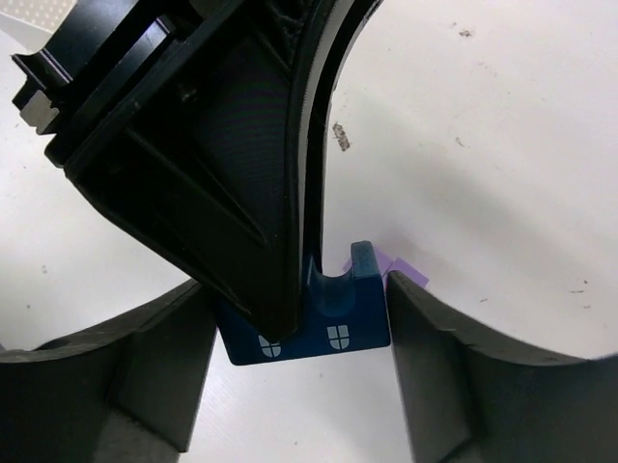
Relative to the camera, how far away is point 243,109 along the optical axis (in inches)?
3.81

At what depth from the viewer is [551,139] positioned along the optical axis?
1.169 feet

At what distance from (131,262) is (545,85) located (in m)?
0.447

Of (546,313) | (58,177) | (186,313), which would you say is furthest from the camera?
(58,177)

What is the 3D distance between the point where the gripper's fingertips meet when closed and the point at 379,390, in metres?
0.232

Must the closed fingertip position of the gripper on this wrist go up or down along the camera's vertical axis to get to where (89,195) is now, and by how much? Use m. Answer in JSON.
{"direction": "up", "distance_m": 0.028}

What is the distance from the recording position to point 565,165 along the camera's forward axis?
351mm

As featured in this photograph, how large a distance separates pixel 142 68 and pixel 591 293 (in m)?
0.383

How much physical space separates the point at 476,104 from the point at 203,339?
0.352 metres

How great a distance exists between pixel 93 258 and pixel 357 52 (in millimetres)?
349

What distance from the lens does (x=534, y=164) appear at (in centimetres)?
35.4

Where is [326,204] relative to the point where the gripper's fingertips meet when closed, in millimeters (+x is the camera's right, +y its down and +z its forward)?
(15, -42, 221)

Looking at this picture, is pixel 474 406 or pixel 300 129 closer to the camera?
pixel 474 406

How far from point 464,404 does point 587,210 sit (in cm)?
35.3

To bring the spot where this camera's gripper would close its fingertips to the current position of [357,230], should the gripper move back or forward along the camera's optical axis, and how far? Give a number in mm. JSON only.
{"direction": "forward", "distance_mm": 213}

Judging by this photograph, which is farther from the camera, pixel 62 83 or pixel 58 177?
pixel 58 177

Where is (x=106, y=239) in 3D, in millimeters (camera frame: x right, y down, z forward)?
(-219, 11, 391)

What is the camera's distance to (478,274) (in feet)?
1.125

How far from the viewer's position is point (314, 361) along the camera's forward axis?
346 millimetres

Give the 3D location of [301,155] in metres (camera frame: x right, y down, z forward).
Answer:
(-0.004, -0.020, 0.102)

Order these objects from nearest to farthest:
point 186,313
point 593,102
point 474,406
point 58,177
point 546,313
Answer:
point 474,406, point 186,313, point 546,313, point 593,102, point 58,177

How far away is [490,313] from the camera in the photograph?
33.6cm

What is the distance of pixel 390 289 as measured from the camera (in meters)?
0.138

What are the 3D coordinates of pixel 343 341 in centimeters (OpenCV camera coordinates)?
(0.9, 4.0, 13.3)

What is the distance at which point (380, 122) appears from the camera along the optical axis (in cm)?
37.9

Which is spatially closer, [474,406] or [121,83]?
[474,406]

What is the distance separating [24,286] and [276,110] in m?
0.428
